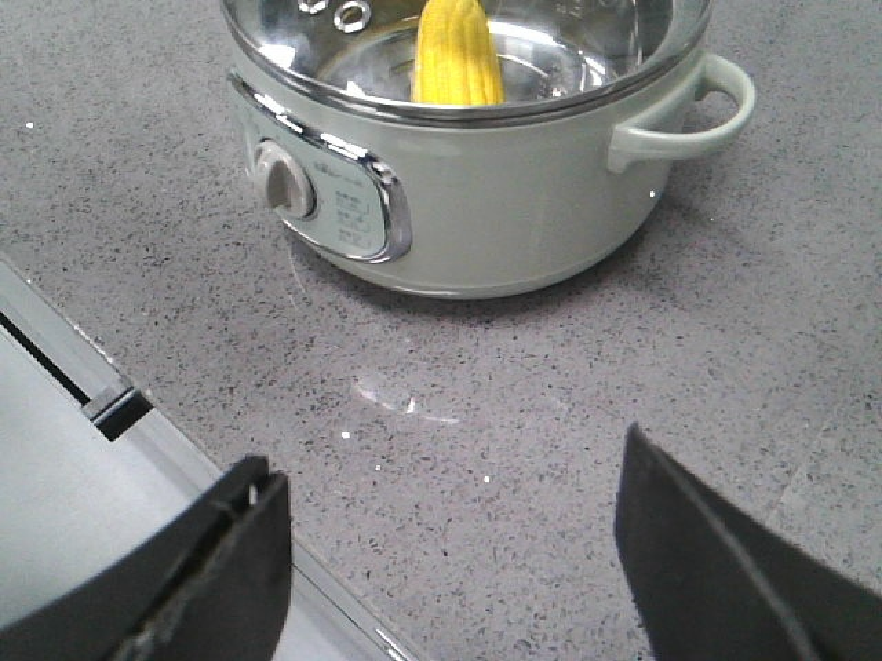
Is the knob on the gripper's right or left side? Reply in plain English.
Relative to my fingers, the knob is on my left.
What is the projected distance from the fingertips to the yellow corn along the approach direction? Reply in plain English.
Measured along the approach axis, the fingertips are short of the yellow corn by 11.3 inches.
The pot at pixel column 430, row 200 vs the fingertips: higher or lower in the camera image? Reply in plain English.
In the camera image, the pot at pixel column 430, row 200 appears higher than the fingertips.
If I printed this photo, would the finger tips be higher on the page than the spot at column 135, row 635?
Yes.
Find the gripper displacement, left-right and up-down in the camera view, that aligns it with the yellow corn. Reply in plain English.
The gripper is lined up with the yellow corn once it moves 0.2 inches right and 2.7 inches up.
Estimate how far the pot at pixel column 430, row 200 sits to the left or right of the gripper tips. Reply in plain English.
The left/right gap between the gripper fingers and the pot measures 0.3 inches left.
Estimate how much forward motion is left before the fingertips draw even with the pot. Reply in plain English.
In the gripper's forward direction, the gap from the tips to the pot measures 7.8 inches.
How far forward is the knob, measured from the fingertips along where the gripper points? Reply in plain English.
The fingertips would draw level with the knob after a forward move of 9.0 inches.
